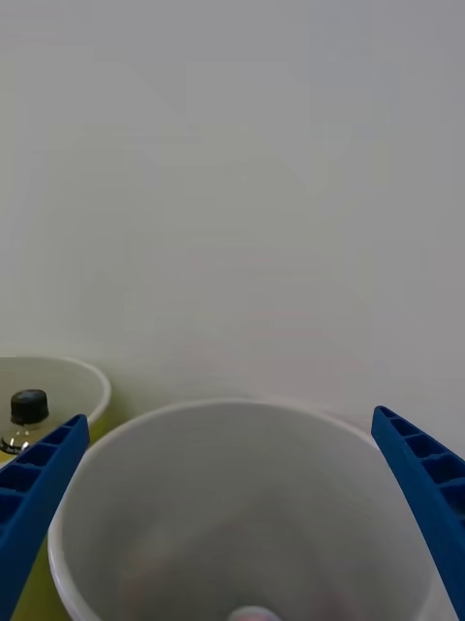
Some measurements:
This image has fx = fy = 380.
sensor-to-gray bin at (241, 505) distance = 11.9 inches
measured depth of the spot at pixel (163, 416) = 11.5 inches
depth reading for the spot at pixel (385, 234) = 9.6 inches
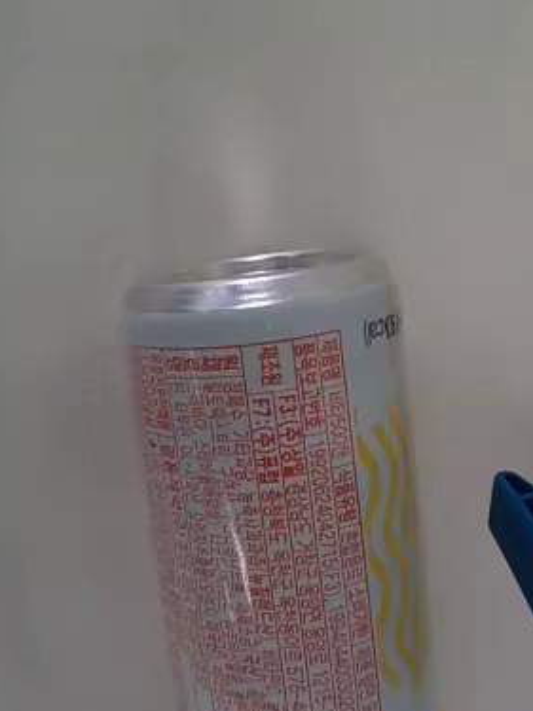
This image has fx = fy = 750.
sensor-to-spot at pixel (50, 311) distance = 6.1 inches
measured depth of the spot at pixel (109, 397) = 6.4 inches
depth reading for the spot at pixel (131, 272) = 6.3 inches
